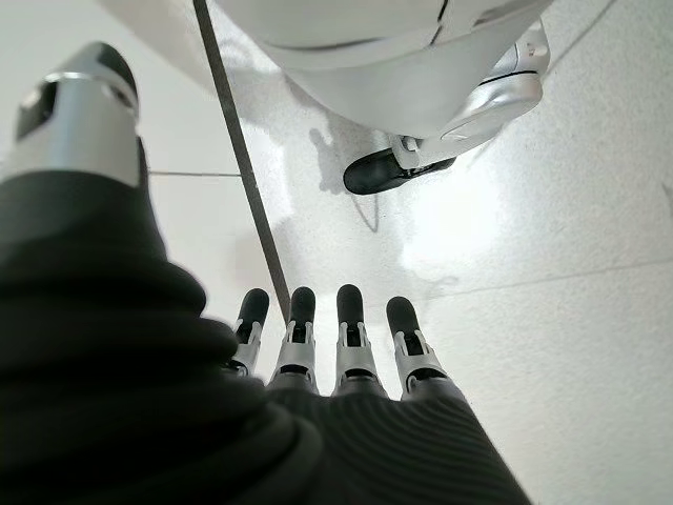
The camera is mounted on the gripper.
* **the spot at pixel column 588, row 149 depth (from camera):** 18.8 inches.
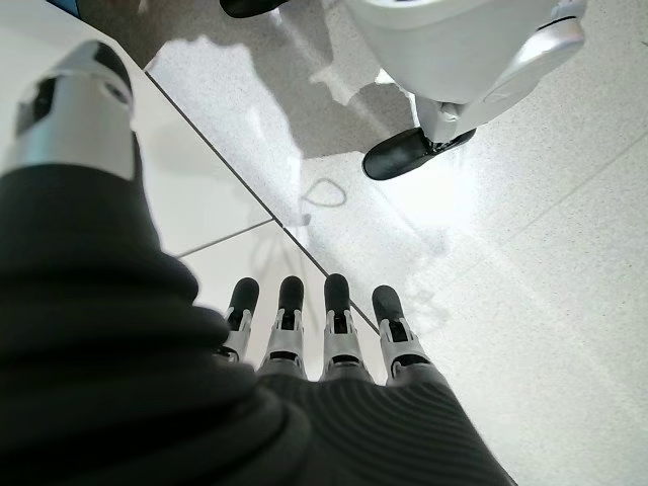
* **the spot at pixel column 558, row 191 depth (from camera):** 19.9 inches.
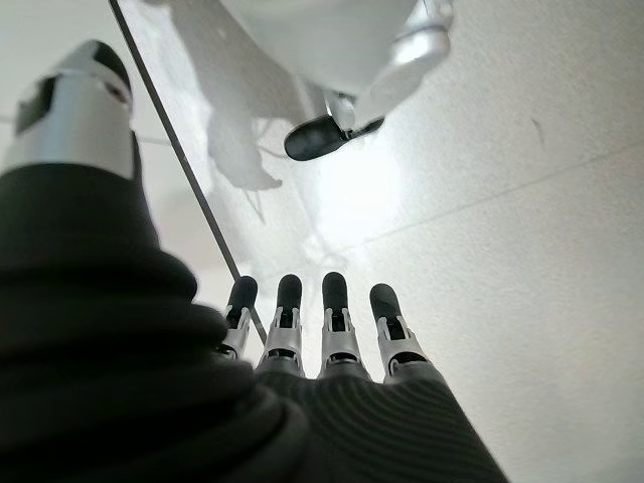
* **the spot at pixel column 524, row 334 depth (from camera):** 26.1 inches.
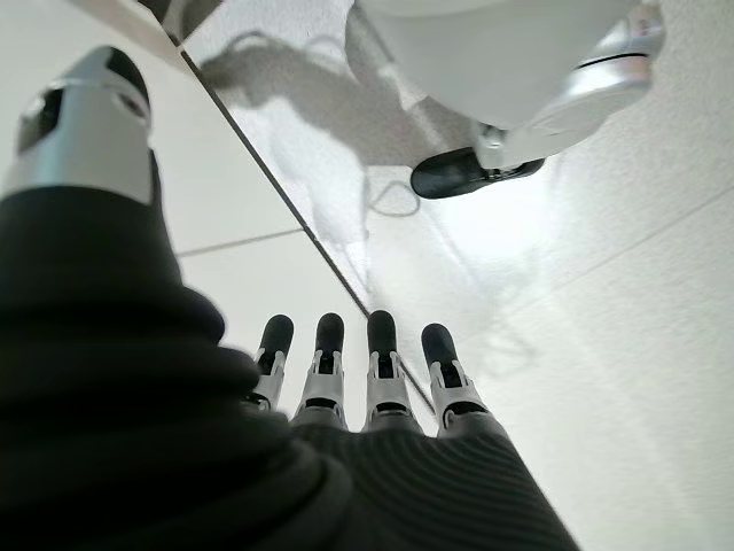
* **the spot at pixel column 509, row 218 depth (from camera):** 20.8 inches.
